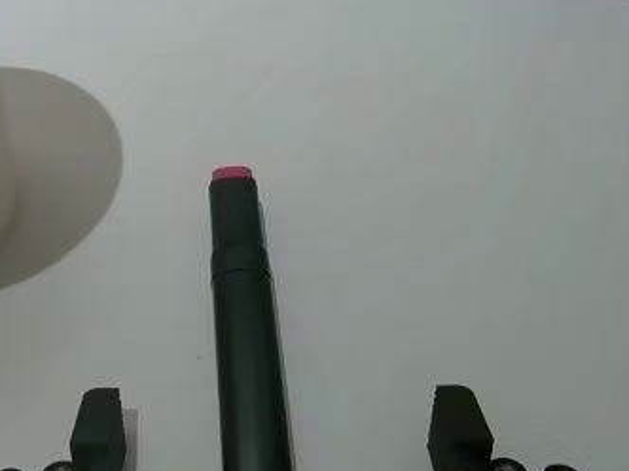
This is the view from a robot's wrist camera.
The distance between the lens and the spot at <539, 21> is 0.28m.
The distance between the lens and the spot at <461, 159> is 0.24m.
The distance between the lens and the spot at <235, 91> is 0.25m.
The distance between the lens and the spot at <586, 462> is 0.18m.
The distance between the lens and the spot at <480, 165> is 0.24m.
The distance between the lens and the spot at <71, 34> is 0.26m.
